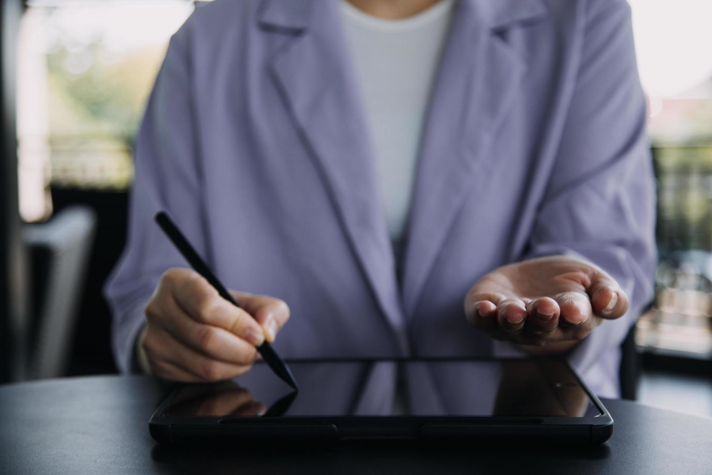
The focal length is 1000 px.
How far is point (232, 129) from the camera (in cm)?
84.4
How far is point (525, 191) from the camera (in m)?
0.813
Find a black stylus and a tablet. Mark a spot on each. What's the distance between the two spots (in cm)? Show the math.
Black stylus: pixel (222, 292), depth ~ 60.9 cm
Tablet: pixel (387, 404), depth ~ 53.0 cm
Difference in the image plane ~ 11.2 cm
Depth difference = 60.9 - 53.0 = 7.9 cm
Distance = sqrt(difference in the image plane**2 + depth difference**2) = sqrt(11.2**2 + 7.9**2) = 13.7 cm
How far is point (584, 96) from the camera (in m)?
0.801
